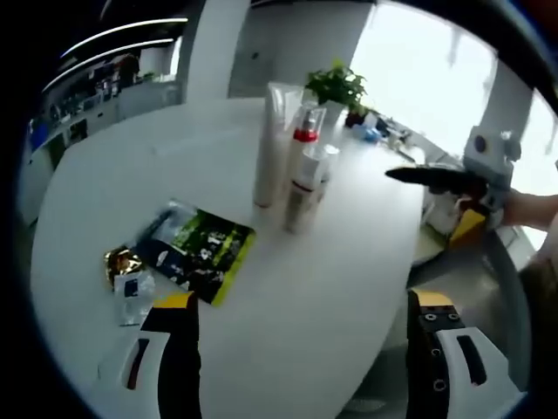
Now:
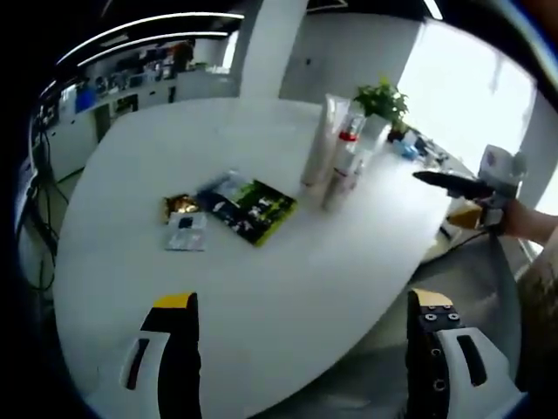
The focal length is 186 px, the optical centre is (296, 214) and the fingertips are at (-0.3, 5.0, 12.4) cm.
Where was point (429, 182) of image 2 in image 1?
[407, 179]
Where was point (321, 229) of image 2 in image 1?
[291, 259]
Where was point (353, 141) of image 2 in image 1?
[313, 141]
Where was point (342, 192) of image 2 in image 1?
[309, 209]
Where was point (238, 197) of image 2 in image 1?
[182, 239]
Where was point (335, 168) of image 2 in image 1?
[294, 180]
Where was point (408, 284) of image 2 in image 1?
[404, 294]
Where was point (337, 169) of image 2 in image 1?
[298, 183]
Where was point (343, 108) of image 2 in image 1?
[294, 99]
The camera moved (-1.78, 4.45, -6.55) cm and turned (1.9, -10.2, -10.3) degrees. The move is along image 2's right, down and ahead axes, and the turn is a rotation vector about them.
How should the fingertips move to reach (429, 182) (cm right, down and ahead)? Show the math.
Same point in image 1: (407, 179)
Lens distortion: too large to triangulate
Depth by eye ≈ 24.3 cm
Right of the camera ≈ 21.6 cm
Down from the camera ≈ -5.2 cm
From the fingertips = (right, down, depth) − fingertips = (21.6, -5.2, 24.3) − (-0.3, 5.0, 12.4) = (21.9, -10.2, 11.9) cm
If I closed now, would that point be between the fingertips? no
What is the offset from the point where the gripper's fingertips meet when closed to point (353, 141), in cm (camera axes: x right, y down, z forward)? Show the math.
Same point in image 1: (313, 141)
Lens distortion: too large to triangulate
Depth by eye ≈ 29.4 cm
Right of the camera ≈ 9.8 cm
Down from the camera ≈ -12.7 cm
From the fingertips = (right, down, depth) − fingertips = (9.8, -12.7, 29.4) − (-0.3, 5.0, 12.4) = (10.1, -17.7, 17.0) cm
If I closed now, would that point be between the fingertips? no
